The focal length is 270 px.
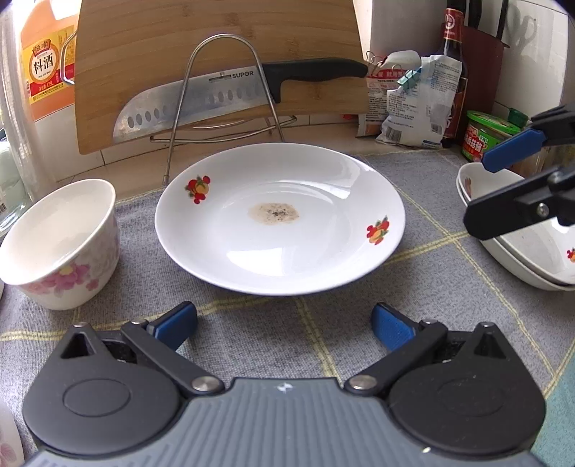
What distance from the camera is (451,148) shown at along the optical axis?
0.377 meters

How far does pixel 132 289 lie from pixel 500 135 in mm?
484

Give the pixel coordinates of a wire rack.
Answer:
(223,89)

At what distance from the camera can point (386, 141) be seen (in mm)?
366

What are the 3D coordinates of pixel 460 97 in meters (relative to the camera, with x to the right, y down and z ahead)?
(0.278, -0.223, 0.319)

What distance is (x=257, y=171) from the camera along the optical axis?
251 millimetres

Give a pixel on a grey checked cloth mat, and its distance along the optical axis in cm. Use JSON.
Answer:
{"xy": [252, 333], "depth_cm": 15.0}

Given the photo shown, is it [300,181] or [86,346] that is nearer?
[86,346]

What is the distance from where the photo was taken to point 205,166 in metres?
0.232

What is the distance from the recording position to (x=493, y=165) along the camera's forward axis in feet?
0.500

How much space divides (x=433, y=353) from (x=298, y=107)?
28.7cm

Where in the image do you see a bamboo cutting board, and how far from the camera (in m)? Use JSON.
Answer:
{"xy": [216, 46], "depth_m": 0.232}

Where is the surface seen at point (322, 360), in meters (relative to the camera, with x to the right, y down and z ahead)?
(0.020, 0.068, 0.138)

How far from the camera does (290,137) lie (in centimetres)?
36.8

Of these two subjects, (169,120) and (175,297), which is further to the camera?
(169,120)

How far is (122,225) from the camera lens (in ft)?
0.730

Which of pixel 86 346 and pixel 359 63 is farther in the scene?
pixel 359 63

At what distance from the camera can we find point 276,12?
0.237 metres

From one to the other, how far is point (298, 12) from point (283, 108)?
13.6 cm

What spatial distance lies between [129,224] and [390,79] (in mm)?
415
